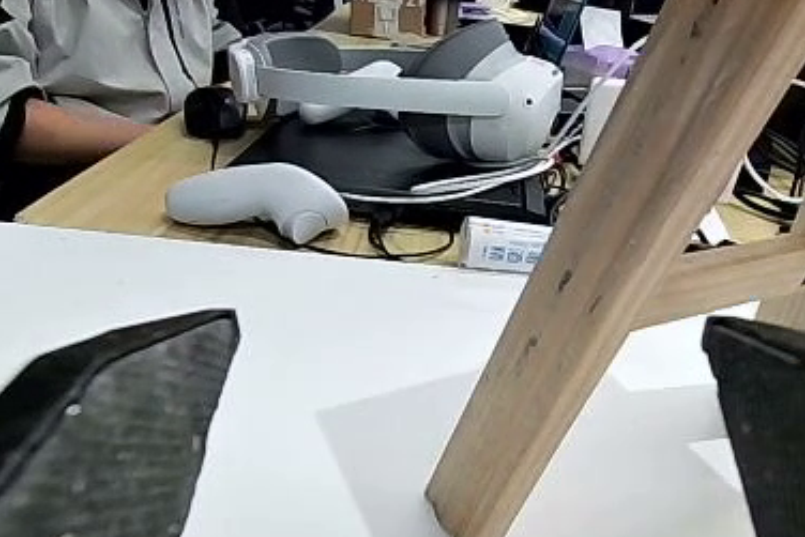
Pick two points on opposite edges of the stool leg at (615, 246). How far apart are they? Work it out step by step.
Physical size: about 3.7 cm
Edges: (561, 213), (664, 276)
Size in the image = sqrt((664 - 561)^2 + (276 - 213)^2) = 121 px
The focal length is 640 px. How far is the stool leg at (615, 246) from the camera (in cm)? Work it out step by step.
Distance = focal length * physical size / size in the image = 640 * 3.7 / 121 = 19.6 cm
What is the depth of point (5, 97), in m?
0.77
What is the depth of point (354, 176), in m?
0.54
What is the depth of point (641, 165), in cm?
16.8
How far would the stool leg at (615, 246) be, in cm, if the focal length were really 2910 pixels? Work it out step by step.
Distance = focal length * physical size / size in the image = 2910 * 3.7 / 121 = 89.0 cm
